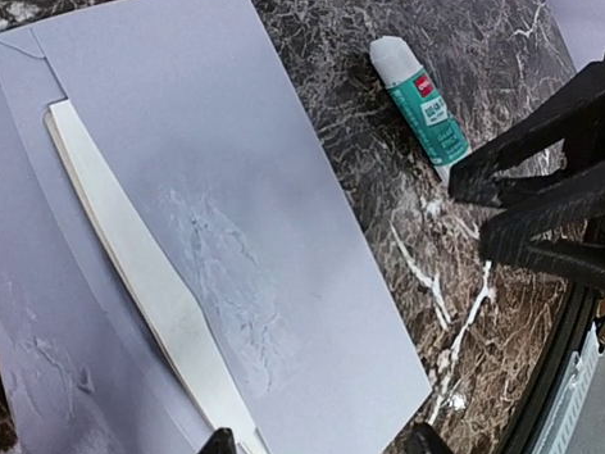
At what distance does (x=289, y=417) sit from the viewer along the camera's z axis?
0.161m

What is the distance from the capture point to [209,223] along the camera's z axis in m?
0.152

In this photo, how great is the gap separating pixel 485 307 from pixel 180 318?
19.5 centimetres

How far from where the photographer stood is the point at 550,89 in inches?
15.81

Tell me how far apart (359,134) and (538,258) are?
11.0 cm

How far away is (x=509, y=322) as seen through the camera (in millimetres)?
276

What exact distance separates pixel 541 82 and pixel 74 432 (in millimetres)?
466

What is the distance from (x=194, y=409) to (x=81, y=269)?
60mm

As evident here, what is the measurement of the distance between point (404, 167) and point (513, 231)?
0.112m

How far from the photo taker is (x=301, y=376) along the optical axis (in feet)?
0.546

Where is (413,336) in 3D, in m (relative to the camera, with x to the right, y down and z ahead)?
(0.055, 0.055, 0.212)

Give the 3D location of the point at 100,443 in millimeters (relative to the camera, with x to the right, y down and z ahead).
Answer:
(-64, 69, 118)

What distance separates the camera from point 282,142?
0.579 feet

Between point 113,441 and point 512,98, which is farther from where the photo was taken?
point 512,98

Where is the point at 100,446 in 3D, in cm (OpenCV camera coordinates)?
(-6.4, 7.0, 11.8)

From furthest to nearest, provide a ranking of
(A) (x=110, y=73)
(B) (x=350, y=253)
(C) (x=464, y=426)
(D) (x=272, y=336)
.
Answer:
(C) (x=464, y=426)
(B) (x=350, y=253)
(D) (x=272, y=336)
(A) (x=110, y=73)

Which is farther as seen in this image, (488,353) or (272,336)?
(488,353)

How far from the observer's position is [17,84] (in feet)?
0.381

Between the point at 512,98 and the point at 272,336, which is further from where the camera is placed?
the point at 512,98

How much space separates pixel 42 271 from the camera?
11.7cm

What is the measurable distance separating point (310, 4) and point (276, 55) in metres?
0.043

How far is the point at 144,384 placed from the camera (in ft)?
0.428

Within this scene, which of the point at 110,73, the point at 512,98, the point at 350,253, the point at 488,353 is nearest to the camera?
the point at 110,73
